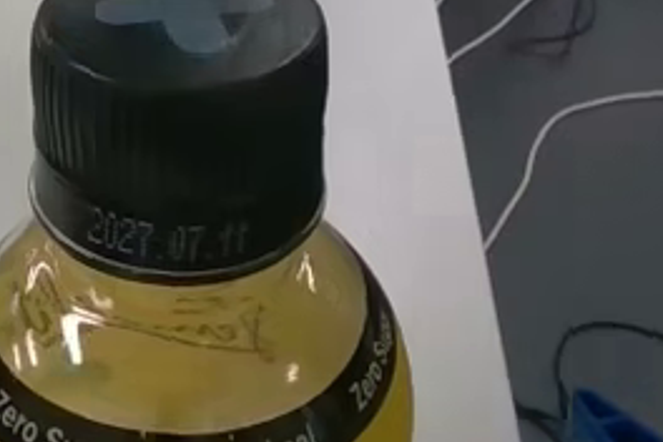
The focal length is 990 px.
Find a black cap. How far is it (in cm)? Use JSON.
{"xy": [159, 116], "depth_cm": 9.1}
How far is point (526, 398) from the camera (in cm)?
124.7
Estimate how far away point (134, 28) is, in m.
0.096
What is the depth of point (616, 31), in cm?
199.8
